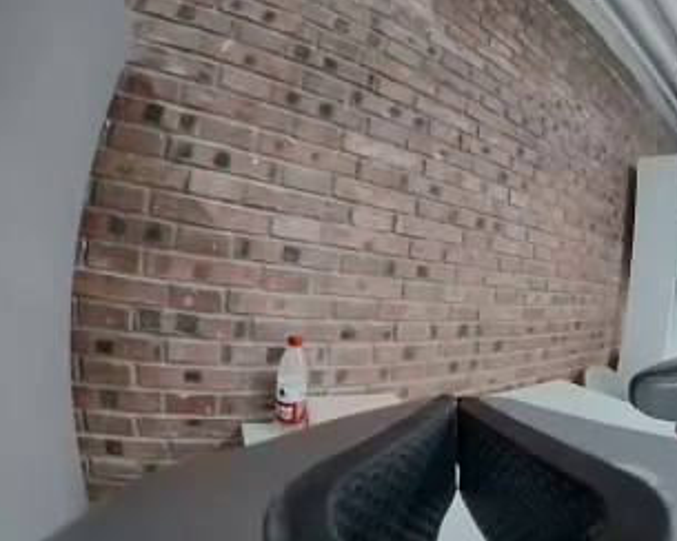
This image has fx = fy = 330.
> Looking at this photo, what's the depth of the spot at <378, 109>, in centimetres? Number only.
86.2
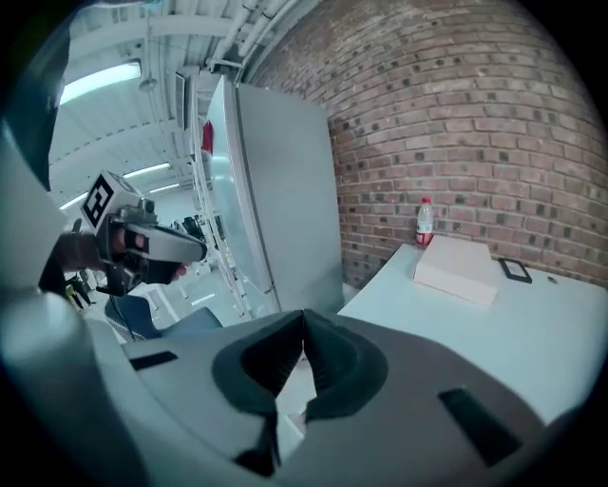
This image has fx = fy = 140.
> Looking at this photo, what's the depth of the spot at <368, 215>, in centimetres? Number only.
78.3
